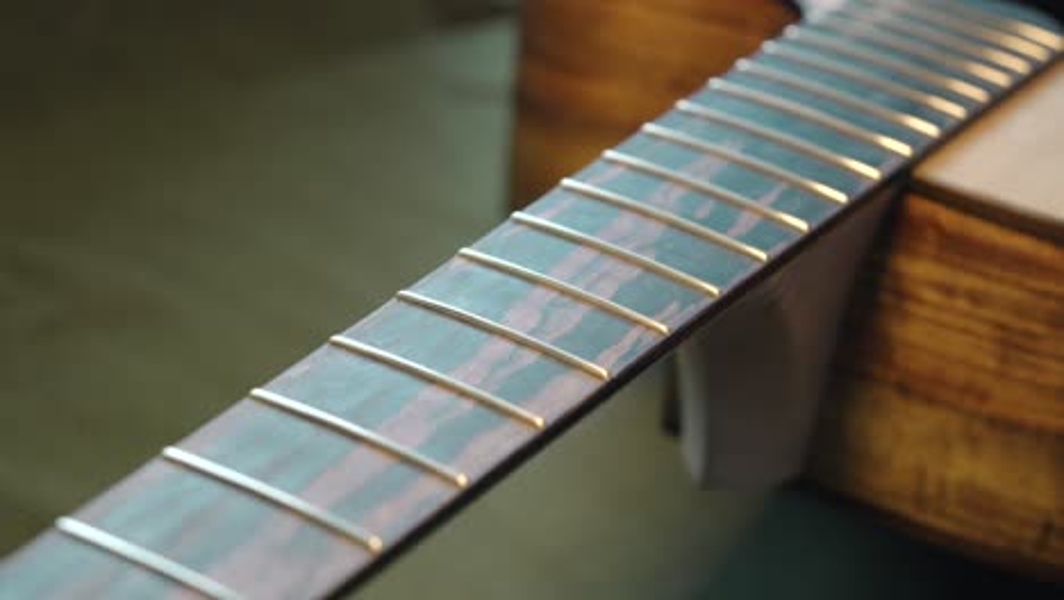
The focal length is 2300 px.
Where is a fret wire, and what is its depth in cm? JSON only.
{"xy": [273, 496], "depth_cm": 40.5}
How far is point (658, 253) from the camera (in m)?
0.485
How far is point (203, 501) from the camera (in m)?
0.404
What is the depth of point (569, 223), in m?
0.492
